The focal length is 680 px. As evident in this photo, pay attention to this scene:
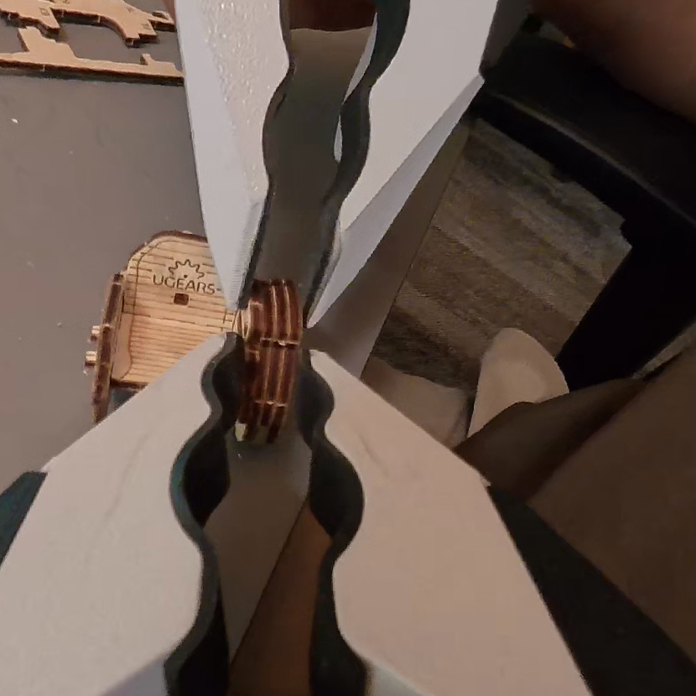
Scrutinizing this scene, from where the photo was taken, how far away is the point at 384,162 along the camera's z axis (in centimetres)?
14.6

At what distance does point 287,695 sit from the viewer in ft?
0.465

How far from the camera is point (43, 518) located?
8.2cm

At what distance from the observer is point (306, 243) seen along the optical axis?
0.234m

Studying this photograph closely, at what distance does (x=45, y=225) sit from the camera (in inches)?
7.19

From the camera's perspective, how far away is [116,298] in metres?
0.147

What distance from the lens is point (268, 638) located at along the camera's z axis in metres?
0.147

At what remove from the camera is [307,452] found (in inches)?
7.15
